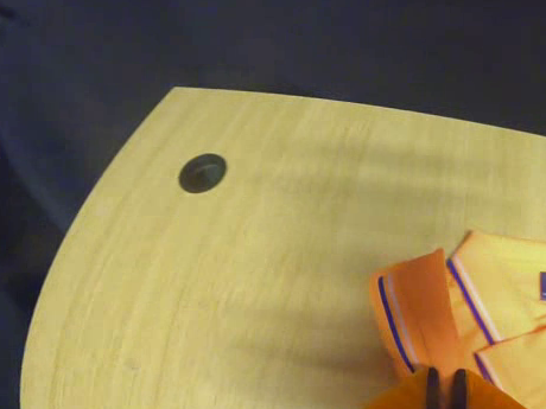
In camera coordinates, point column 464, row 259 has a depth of 28.6 cm.
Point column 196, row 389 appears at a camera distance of 29.1 cm.
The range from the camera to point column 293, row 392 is 27.1 cm.
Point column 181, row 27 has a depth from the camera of 42.4 cm.
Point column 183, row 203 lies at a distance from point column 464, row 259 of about 29.4 cm.
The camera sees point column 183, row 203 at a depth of 41.3 cm.
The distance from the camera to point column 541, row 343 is 22.2 cm.
